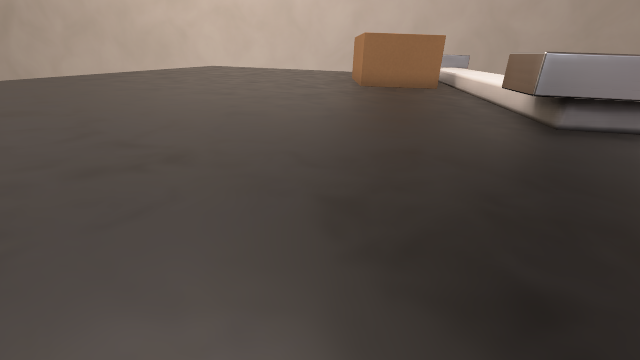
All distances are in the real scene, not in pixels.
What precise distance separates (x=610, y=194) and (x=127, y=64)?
306.3 centimetres

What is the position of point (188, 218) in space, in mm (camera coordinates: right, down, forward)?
(-71, 21, 168)

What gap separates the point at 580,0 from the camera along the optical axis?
75.88 inches

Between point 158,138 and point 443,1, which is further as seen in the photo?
point 443,1

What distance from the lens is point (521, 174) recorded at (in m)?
0.250

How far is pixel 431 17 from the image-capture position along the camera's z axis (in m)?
2.082

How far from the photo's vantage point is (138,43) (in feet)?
8.038

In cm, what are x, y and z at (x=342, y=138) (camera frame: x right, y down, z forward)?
(2.4, -4.5, 33.6)

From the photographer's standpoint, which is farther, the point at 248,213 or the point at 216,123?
the point at 216,123

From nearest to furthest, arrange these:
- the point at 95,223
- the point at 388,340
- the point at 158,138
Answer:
the point at 388,340 → the point at 95,223 → the point at 158,138

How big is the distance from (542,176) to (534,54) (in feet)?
0.699

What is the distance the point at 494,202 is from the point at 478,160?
0.303 ft

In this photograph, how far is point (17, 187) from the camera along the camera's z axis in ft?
0.645

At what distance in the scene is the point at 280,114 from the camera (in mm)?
452

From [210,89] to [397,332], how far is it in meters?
0.706

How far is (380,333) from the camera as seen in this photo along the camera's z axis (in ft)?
0.337

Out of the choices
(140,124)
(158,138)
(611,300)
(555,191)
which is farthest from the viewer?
(140,124)

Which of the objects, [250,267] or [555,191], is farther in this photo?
[555,191]

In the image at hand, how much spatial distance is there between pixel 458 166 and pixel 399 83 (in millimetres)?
685

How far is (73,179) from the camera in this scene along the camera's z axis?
8.31 inches

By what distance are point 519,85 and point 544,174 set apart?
0.689ft

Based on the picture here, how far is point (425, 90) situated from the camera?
83.9cm

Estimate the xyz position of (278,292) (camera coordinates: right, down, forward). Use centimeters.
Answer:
(-1.6, 4.3, 11.9)
